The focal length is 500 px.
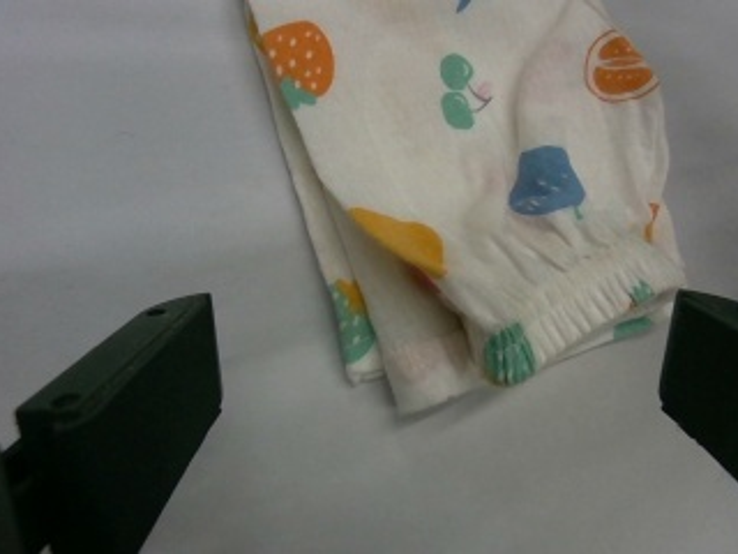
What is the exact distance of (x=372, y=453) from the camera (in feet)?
0.434

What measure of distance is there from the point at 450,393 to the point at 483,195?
0.205ft

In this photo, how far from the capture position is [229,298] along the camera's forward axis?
12.8 cm

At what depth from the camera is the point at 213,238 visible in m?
0.131

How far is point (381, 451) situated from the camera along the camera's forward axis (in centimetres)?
13.4

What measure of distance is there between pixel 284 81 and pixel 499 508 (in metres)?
0.137

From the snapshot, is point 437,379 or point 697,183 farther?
point 697,183

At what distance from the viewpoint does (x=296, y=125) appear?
0.149 metres

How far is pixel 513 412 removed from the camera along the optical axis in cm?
15.5

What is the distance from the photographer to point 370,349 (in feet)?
0.448

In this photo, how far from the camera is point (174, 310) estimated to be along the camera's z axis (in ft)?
0.266

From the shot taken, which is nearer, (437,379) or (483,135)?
(437,379)

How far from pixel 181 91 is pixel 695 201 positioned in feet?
0.774

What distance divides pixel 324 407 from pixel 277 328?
0.077ft

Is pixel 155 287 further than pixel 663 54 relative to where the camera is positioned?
No

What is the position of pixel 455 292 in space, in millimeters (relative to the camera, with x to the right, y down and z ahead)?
(22, 4, 124)

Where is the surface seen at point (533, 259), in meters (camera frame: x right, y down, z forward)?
(0.048, -0.005, 0.142)

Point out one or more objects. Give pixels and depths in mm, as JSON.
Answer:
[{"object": "elastic hem", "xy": [568, 303], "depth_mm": 139}]
